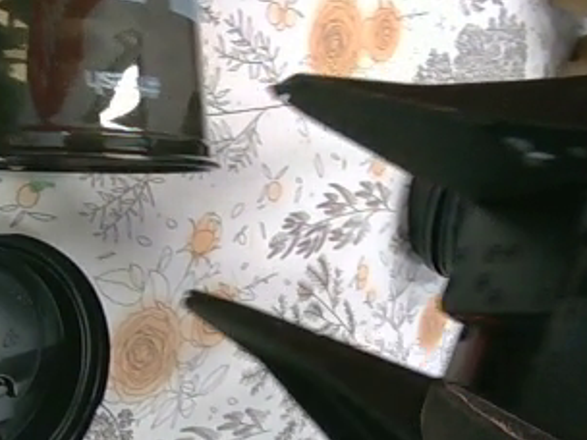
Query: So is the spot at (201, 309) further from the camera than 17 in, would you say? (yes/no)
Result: no
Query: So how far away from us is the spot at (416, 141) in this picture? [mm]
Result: 231 mm
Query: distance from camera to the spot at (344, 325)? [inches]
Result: 16.8 in
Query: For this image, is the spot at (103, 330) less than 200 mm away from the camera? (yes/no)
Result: no
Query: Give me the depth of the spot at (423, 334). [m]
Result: 0.509 m
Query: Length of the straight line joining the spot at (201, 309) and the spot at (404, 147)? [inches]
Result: 3.2 in
